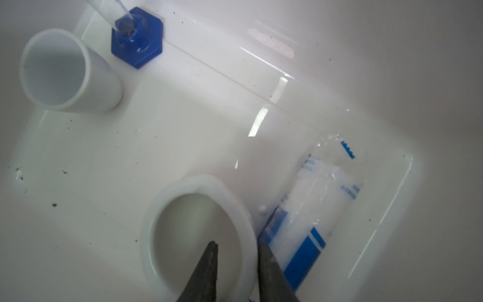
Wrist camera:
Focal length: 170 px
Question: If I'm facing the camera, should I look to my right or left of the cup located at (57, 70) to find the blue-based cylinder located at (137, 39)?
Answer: left

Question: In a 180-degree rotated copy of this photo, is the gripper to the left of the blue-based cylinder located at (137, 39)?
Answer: yes

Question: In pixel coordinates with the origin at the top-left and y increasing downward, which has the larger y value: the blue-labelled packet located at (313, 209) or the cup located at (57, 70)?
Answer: the blue-labelled packet

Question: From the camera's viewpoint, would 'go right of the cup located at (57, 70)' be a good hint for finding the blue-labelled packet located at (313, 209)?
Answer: yes

